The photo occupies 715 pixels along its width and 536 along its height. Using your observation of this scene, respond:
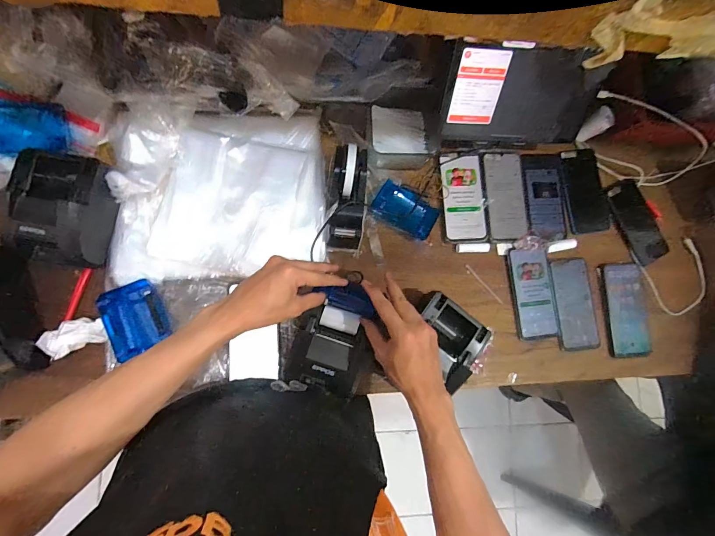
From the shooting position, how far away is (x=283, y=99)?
1.613 ft

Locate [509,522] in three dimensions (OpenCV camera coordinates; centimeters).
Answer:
(58.6, 97.8, 133.3)

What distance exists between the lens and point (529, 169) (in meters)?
0.66

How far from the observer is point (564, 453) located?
1.42 m

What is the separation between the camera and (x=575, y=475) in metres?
1.39

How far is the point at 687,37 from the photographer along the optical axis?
29.3 centimetres

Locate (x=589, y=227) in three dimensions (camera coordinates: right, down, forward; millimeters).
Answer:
(439, -77, 655)

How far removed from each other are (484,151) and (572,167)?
0.18 meters

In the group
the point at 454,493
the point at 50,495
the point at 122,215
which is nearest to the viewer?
the point at 50,495

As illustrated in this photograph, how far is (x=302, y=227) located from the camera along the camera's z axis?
556 millimetres

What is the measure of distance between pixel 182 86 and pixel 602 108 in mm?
696

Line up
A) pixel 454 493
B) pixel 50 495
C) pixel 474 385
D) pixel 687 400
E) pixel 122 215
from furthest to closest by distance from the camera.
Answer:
pixel 687 400 → pixel 474 385 → pixel 122 215 → pixel 454 493 → pixel 50 495

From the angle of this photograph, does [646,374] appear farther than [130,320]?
Yes

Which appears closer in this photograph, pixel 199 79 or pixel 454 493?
pixel 454 493

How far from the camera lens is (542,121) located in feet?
1.94

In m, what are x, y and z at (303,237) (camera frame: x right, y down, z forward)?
(-0.086, -0.050, 0.556)

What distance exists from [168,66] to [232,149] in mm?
132

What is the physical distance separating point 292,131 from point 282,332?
0.34 meters

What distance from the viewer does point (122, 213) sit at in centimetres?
52.2

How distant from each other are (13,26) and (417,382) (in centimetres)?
67.8

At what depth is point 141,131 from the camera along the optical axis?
51.4 centimetres

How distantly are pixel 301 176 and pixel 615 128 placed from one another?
578mm

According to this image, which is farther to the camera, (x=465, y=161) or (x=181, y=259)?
(x=465, y=161)
